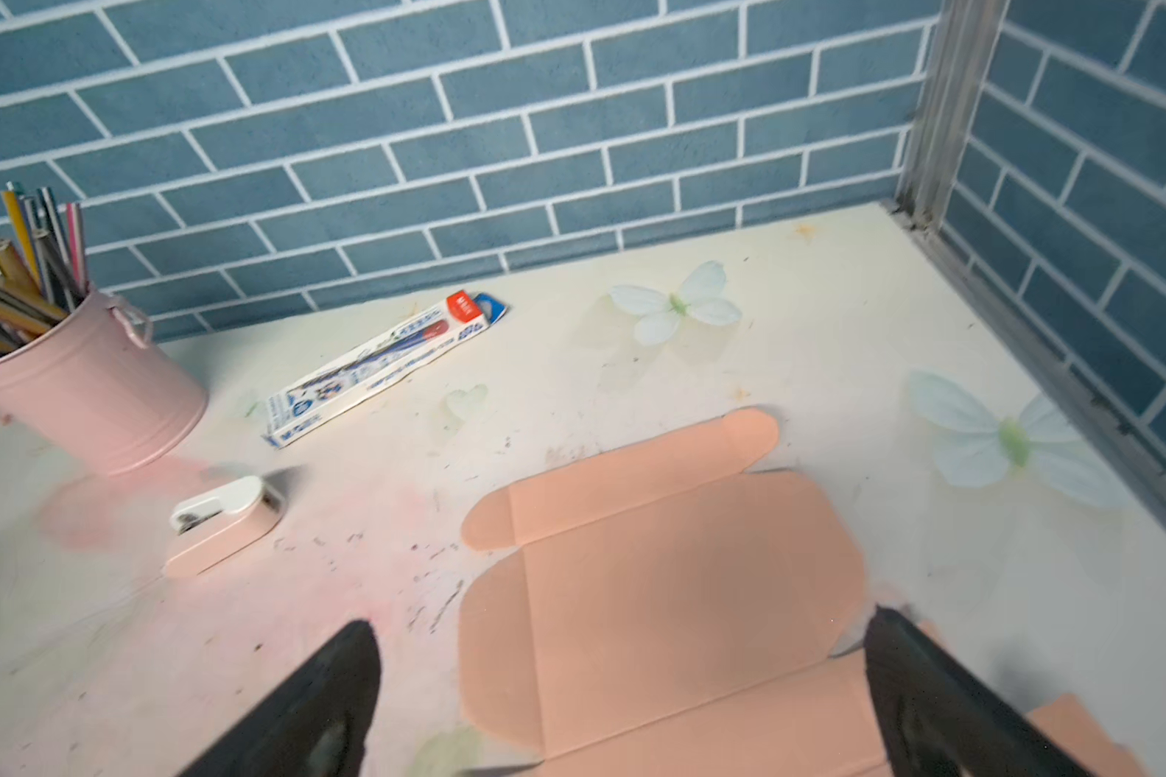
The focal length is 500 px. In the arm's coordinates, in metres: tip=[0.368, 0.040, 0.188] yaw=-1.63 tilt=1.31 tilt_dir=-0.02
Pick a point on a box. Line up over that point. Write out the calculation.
Box: pixel (355, 376)
Spot straight below the gripper: below the image
Gap right in the image ≈ -0.240 m
Gap up in the image ≈ 0.262 m
Image right, in the arm's axes = (cos(yaw), sin(yaw)) = (cos(-1.63), sin(-1.63)) = (-0.059, -0.998)
Image up, in the arm's axes = (-sin(yaw), cos(yaw)) = (0.998, -0.059)
Move = gap right × image right + gap up × image up = -0.240 × (-0.059, -0.998) + 0.262 × (0.998, -0.059) = (0.276, 0.224) m
New position = tip + move = (0.368, 0.040) + (0.276, 0.224) = (0.644, 0.264) m
Distance to move = √(0.276² + 0.224²) = 0.355 m
Lined up before moving (within 0.02 m)? 0.355 ≥ 0.02, so no
